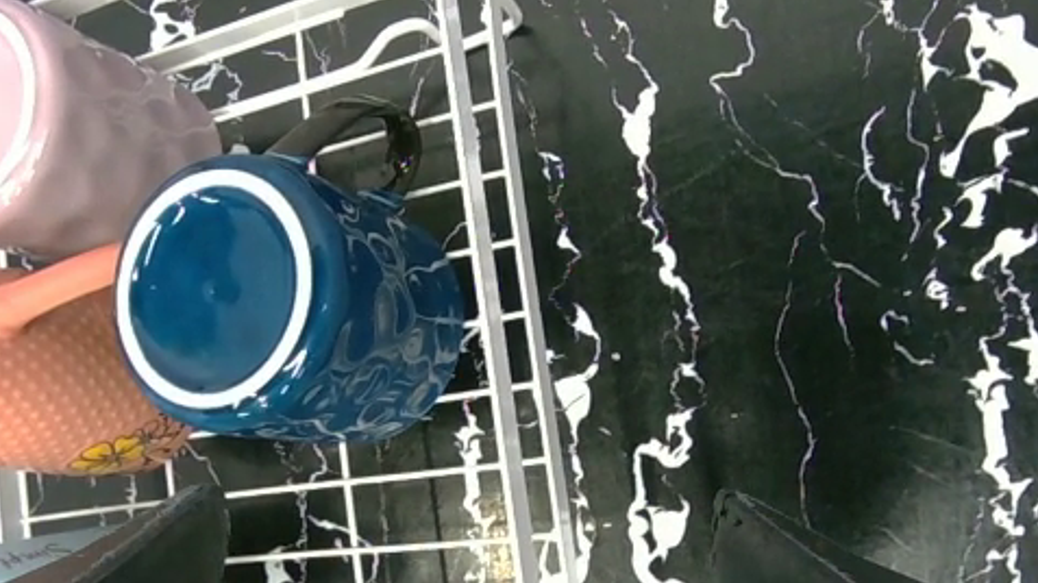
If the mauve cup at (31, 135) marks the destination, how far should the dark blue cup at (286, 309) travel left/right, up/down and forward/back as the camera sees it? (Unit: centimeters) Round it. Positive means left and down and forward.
(9, -6, 4)
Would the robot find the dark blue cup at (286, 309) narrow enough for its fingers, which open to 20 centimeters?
Yep.
